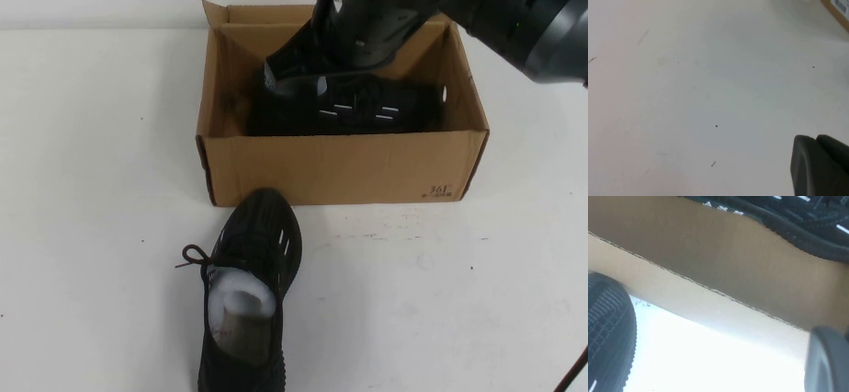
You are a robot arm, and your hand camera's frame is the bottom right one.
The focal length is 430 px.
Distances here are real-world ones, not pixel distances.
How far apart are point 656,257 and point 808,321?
144mm

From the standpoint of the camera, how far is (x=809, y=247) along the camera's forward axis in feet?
1.261

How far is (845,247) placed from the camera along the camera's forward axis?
378 mm

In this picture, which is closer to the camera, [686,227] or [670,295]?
[670,295]

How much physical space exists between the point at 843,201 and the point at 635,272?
0.176 m

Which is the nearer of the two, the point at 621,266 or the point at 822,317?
the point at 621,266

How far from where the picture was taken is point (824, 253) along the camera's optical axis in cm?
38.8

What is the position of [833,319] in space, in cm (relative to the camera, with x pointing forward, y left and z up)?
(39.1, -10.0, -2.2)

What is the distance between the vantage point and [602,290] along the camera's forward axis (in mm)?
301

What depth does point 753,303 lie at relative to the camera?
375 millimetres

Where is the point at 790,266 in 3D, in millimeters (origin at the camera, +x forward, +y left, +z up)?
(388, -64, 25)

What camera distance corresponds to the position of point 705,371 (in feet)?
1.155

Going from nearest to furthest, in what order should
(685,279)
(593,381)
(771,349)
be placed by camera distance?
1. (685,279)
2. (593,381)
3. (771,349)

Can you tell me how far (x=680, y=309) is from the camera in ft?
1.060

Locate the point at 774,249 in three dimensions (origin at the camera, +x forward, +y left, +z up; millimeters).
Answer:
(386, -49, 40)

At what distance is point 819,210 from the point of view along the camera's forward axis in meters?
0.346

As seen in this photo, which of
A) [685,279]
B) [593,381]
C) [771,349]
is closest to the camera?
[685,279]

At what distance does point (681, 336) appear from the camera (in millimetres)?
350

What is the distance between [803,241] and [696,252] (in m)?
0.093

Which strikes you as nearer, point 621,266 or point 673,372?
point 621,266

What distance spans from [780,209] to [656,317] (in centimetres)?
13.3

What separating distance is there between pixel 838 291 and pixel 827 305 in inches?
0.67

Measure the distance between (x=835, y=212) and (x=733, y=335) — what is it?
0.413 feet
